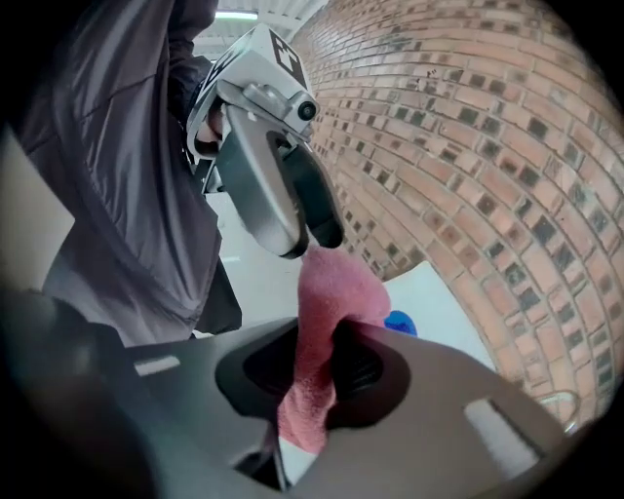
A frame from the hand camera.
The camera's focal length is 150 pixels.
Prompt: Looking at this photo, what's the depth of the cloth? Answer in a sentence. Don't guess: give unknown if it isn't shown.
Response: The camera is 3.1 inches from the cloth.

